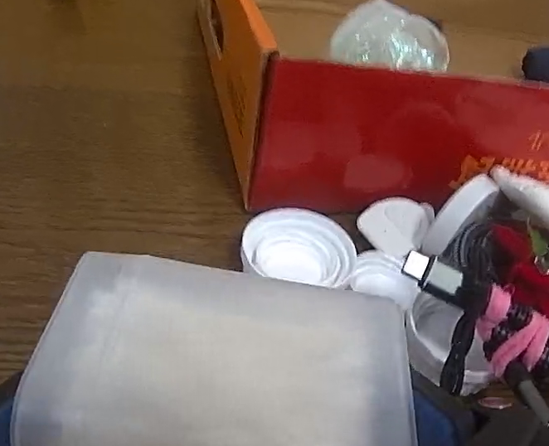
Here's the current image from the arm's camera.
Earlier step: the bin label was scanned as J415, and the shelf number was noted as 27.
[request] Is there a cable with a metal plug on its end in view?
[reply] Yes, a cable with a metal plug is on the right.
[request] Estimate the distance that separates the red cardboard box near (472, 140) and the translucent white plastic box near (219, 385).
[reply] About 16.5 cm.
[request] Which has the larger distance to the camera, the spot at (298, 365) or the red cardboard box near (472, 140)?
[reply] The red cardboard box near (472, 140).
[request] depth check: the spot at (225, 55) beyond the spot at (298, 143)? Answer yes or no.
[reply] Yes.
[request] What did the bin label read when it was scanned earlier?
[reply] The bin label read J415.
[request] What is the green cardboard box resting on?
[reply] The box is red and orange, not green; it's on a wooden surface.
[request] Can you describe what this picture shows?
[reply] A translucent plastic container is in front of white plastic lids, cables and an open cardboard box on a brown wooden surface.
[request] Where along the depth axis is the translucent white plastic box near (219, 385), counting from the camera?
[reply] About 12.0 cm.
